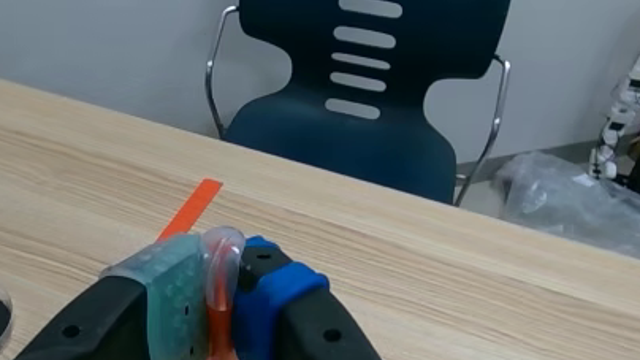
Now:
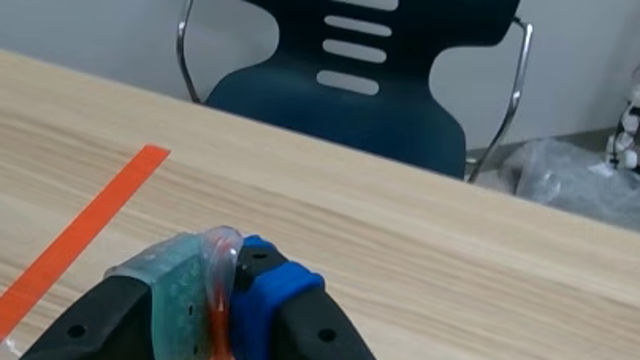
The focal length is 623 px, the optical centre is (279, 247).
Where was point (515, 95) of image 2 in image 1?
[496, 121]
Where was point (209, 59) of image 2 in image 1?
[229, 88]
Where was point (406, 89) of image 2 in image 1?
[403, 114]
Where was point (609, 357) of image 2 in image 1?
[543, 329]
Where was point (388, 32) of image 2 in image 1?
[387, 66]
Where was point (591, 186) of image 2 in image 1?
[575, 195]
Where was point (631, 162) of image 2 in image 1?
[611, 173]
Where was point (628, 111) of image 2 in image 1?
[607, 126]
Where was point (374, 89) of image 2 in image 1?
[375, 114]
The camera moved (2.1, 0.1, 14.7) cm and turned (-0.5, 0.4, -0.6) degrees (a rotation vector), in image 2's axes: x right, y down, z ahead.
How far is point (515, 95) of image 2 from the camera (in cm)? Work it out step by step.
Match in image 1: (496, 121)
Lens distortion: small
With the camera's turn undone = (496, 121) rotated by (0.5, -0.4, 0.6) degrees = (493, 118)
Disparity in y = 118 − 95 = 23 px
Pixels from centre = 118 − 247 = -129 px
Depth = (focal length × move down − pixels from centre × move ahead) / disparity = (623 × 0.1 − (-129) × 14.7) / 23 = (62.3 − (-1896.3)) / 23 = 1958.6 / 23 = 85.2 cm
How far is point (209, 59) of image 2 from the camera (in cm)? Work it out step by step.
Match in image 1: (229, 88)
Lens distortion: small
With the camera's turn undone = (229, 88) rotated by (0.5, -0.4, 0.6) degrees = (226, 82)
Disparity in y = 82 − 59 = 23 px
Pixels from centre = 82 − 247 = -165 px
Depth = (focal length × move down − pixels from centre × move ahead) / disparity = (623 × 0.1 − (-165) × 14.7) / 23 = (62.3 − (-2425.5)) / 23 = 2487.8 / 23 = 108.2 cm
